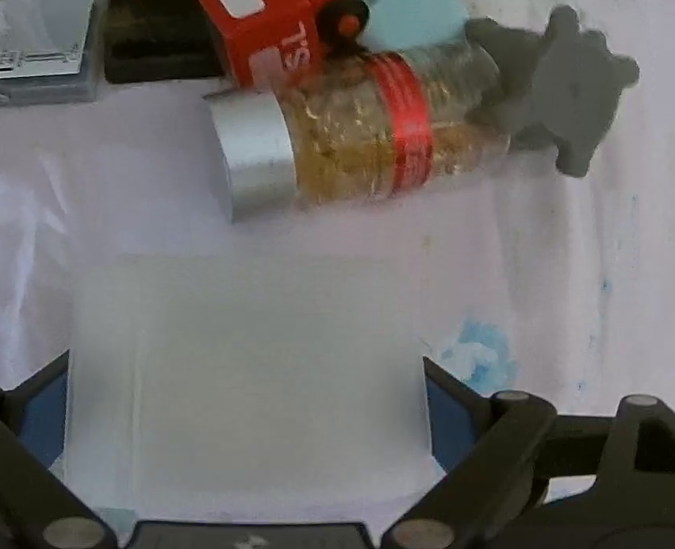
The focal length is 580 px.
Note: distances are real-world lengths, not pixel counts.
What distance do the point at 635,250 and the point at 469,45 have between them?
0.104 m

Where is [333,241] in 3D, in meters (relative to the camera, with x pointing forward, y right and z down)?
(0.190, -0.001, -0.011)

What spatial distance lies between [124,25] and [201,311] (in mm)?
131

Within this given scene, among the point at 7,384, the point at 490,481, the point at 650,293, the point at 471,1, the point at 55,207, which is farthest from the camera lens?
the point at 471,1

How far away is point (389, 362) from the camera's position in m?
0.122

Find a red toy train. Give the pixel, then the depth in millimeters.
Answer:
(270, 22), 161 millimeters

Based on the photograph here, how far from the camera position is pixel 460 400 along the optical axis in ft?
0.371

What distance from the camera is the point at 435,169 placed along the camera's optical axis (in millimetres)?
177

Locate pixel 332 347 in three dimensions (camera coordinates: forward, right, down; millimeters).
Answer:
(121, -1, 15)

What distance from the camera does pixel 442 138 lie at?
0.169m

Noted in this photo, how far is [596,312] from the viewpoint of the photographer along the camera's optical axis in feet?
0.648

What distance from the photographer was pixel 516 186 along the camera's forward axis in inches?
8.29

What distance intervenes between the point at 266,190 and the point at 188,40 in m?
0.081

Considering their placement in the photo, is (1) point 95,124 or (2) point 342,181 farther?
(1) point 95,124

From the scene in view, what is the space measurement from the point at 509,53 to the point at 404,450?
128mm

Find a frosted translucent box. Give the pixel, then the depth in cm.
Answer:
[247, 372], 11.6 cm

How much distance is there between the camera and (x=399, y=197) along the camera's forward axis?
7.88 inches

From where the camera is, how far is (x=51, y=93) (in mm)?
188

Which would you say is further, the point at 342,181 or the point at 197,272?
the point at 342,181

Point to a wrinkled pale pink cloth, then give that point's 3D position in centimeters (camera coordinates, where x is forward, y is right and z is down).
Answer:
[627,237], at (21.2, 11.4, -1.2)
